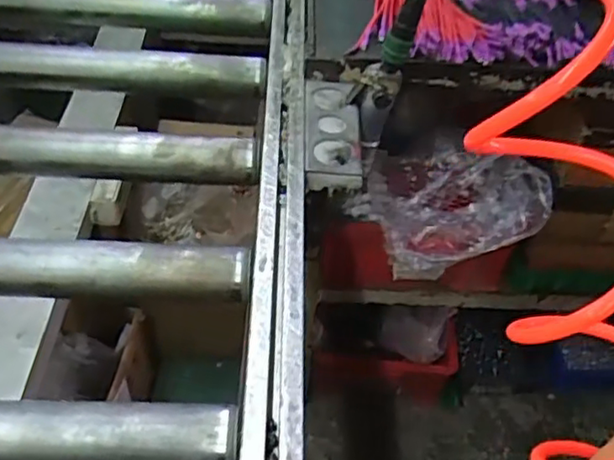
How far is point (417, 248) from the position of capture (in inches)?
34.21

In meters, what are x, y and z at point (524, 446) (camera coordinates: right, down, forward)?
(0.424, 0.423, 1.231)

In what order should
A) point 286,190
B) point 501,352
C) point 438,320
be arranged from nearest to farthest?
point 286,190
point 438,320
point 501,352

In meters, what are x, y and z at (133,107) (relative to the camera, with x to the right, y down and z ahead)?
(-0.326, -0.231, 1.200)

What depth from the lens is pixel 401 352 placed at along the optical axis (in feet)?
3.81

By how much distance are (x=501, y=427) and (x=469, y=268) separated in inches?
18.18

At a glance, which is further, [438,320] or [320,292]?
[438,320]

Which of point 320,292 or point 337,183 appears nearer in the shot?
point 337,183

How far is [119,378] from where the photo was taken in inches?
40.08

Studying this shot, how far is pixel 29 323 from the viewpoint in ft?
2.37

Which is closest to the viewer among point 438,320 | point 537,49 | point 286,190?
point 286,190

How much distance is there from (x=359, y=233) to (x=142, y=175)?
0.35 metres

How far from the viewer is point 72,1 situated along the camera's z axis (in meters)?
0.81

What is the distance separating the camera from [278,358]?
470mm

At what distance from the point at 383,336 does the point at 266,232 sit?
66.5 centimetres

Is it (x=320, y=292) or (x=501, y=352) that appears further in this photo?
(x=501, y=352)

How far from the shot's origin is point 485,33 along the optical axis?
73.6 centimetres

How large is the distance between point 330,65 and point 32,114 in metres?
0.76

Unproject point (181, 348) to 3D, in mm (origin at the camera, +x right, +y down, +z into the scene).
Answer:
(-237, 224, 1201)

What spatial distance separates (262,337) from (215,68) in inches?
14.58

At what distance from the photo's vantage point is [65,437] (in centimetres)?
41.7

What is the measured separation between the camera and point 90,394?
3.341ft

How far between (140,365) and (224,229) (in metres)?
0.27
